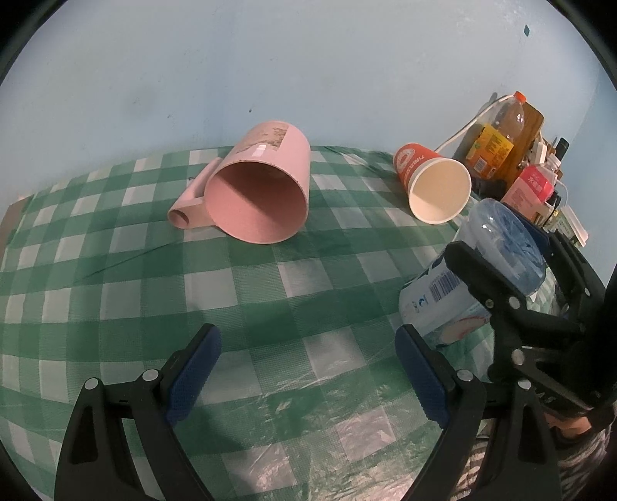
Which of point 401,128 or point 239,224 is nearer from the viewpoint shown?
point 239,224

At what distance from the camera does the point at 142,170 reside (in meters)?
0.209

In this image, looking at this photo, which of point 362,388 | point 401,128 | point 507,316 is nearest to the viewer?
point 507,316

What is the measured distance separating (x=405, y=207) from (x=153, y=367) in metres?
0.303

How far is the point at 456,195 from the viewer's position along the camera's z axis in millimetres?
249

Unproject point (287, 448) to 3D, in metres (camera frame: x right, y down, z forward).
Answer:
(-0.011, 0.107, 0.103)

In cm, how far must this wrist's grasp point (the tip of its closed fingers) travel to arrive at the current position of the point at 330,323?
3.5

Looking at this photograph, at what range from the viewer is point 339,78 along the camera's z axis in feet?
0.796

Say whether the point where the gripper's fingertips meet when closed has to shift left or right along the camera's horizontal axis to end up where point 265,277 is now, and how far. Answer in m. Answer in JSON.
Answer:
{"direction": "left", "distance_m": 0.030}

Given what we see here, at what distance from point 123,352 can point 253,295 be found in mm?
100

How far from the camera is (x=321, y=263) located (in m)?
0.189

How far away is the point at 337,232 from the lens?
216mm

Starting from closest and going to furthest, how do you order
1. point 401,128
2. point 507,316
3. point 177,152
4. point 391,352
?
point 507,316
point 391,352
point 177,152
point 401,128

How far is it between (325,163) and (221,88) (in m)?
0.166

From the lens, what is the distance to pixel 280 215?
0.635ft

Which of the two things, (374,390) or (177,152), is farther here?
(177,152)

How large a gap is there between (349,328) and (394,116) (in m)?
0.345

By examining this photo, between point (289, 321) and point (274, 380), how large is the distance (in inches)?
1.63

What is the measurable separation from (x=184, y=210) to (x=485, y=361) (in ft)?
0.981

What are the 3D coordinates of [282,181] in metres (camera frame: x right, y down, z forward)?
(-0.022, -0.072, 0.210)

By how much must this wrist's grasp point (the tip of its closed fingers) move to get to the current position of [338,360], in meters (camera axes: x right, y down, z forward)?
(0.021, 0.031, 0.014)

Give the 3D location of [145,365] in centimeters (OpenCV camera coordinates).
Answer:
(-9.8, 6.5, 10.9)

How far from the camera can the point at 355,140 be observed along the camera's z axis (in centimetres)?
34.0

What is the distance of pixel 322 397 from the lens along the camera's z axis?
0.126 m

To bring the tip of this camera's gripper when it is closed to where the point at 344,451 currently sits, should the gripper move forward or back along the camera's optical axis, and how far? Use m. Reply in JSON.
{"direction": "back", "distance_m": 0.024}

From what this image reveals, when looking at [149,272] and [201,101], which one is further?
[201,101]

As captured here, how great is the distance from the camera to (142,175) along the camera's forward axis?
0.203m
